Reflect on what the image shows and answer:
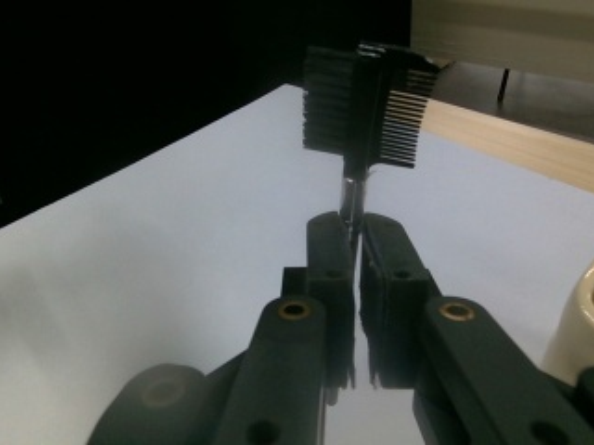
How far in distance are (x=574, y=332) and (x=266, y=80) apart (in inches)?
42.00

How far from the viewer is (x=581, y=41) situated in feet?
3.868

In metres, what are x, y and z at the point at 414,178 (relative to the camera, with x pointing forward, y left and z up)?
(0.380, -0.113, 0.042)

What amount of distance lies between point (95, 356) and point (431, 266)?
257 mm

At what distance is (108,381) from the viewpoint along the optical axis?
282mm

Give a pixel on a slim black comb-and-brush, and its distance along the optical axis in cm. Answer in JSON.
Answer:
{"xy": [368, 106], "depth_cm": 8.4}

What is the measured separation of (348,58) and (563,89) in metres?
2.030

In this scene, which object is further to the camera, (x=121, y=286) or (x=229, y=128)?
(x=229, y=128)

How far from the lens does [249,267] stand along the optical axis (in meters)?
0.336

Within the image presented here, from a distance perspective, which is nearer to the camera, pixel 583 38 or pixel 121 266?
pixel 121 266

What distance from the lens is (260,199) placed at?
402 mm

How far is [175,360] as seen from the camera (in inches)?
11.18

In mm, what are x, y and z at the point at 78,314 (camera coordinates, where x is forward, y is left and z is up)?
(335, 177, -75)

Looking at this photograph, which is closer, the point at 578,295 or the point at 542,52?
the point at 578,295

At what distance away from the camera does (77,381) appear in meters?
0.288

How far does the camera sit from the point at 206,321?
0.303m

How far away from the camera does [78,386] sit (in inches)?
11.18

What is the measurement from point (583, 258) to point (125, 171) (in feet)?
1.555
